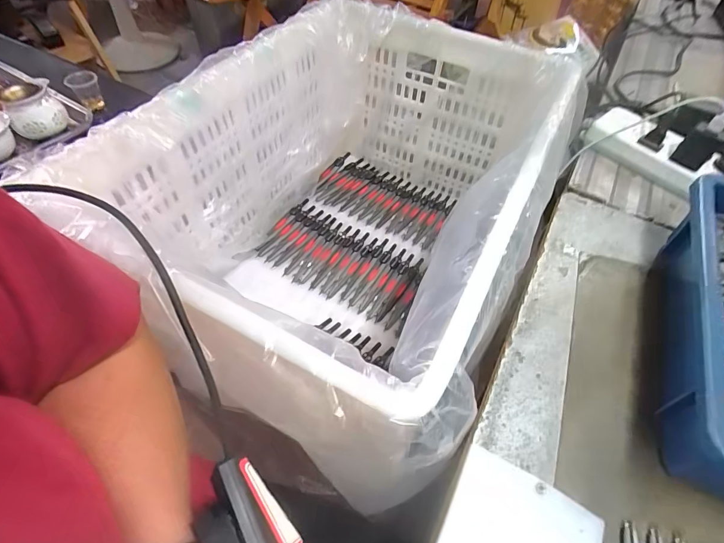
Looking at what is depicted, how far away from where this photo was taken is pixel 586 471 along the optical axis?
0.283 m

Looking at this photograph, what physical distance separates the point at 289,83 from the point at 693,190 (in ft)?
1.530

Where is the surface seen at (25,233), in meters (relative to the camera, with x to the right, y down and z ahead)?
(-0.154, -0.018, 0.183)

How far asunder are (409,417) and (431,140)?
19.78 inches

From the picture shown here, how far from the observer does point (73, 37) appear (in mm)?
1405

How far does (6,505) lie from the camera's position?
5.45 inches

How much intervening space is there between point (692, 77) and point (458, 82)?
428 millimetres

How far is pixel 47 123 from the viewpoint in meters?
0.614

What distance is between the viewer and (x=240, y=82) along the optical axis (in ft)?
1.446

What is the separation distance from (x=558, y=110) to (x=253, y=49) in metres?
0.339

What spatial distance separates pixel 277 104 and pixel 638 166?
0.457 m

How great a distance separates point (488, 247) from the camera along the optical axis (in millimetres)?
280

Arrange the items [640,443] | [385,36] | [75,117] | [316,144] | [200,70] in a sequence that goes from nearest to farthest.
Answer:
[640,443], [200,70], [385,36], [316,144], [75,117]

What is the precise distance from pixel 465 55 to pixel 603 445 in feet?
1.526

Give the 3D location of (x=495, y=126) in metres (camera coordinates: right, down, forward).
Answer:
(0.188, -0.203, 0.554)

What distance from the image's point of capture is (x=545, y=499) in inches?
10.35

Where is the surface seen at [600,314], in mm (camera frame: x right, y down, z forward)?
(222, 40, 364)

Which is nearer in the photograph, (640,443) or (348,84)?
(640,443)

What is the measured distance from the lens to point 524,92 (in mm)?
508

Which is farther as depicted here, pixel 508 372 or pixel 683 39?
pixel 683 39

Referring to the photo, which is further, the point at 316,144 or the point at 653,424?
the point at 316,144

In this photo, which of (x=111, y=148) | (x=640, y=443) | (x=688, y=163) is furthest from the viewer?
(x=688, y=163)

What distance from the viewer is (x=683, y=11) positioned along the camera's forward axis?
811 mm
